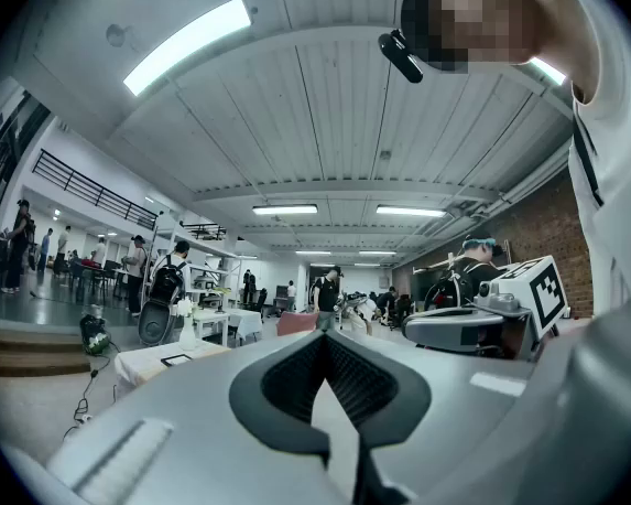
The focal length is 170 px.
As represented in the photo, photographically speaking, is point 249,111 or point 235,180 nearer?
point 249,111

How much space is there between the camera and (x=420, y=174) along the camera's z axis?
1.976 metres

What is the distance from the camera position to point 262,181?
2.398m

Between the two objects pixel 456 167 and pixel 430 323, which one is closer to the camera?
pixel 430 323

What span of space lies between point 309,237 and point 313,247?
0.899ft

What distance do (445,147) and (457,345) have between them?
2356mm

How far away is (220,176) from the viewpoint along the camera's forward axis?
221.1 cm

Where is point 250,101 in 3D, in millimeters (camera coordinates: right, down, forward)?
(-623, -1418, 1174)

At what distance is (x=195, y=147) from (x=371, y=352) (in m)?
2.540

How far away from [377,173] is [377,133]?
2.149 feet

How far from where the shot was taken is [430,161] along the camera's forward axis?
5.630 ft

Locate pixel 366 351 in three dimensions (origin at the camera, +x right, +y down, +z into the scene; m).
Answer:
(0.026, 0.052, 0.077)

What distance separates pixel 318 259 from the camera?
4.168 meters

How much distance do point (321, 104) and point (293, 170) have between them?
3.366 ft

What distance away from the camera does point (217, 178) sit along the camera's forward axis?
2223 mm

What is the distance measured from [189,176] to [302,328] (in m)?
2.832

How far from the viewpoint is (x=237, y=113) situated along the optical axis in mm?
1265

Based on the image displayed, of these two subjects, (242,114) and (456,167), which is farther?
(456,167)

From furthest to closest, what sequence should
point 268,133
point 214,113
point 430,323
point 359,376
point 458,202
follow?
point 458,202, point 268,133, point 214,113, point 430,323, point 359,376

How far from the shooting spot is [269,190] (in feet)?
8.013

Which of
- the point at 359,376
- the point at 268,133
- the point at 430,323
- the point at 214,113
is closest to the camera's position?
the point at 359,376

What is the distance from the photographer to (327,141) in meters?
1.682

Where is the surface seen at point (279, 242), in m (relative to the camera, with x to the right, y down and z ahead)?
(-0.923, -0.265, 4.127)
